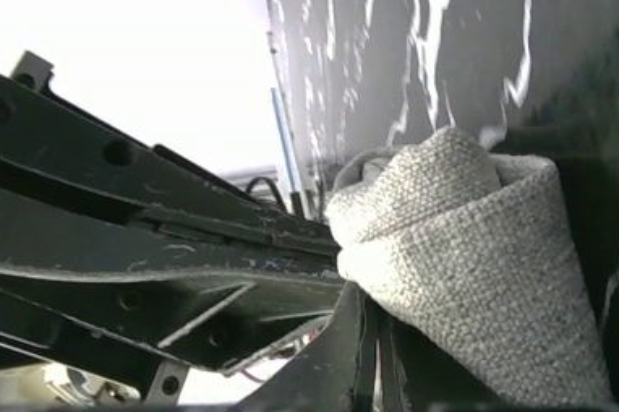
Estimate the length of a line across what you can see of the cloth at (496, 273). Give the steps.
Physical span ≈ 3.2 cm
Opposite edges: (379, 303), (576, 253)
Apparent span = sqrt((576 - 379)^2 + (303 - 253)^2) = 203 px
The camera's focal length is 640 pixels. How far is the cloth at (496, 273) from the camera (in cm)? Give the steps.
Distance = focal length * physical span / apparent span = 640 * 3.2 / 203 = 10.1 cm
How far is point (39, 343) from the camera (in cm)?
17.5
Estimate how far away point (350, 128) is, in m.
0.276
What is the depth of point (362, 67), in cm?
22.8
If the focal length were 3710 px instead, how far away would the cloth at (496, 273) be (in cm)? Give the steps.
Distance = focal length * physical span / apparent span = 3710 * 3.2 / 203 = 58.5 cm
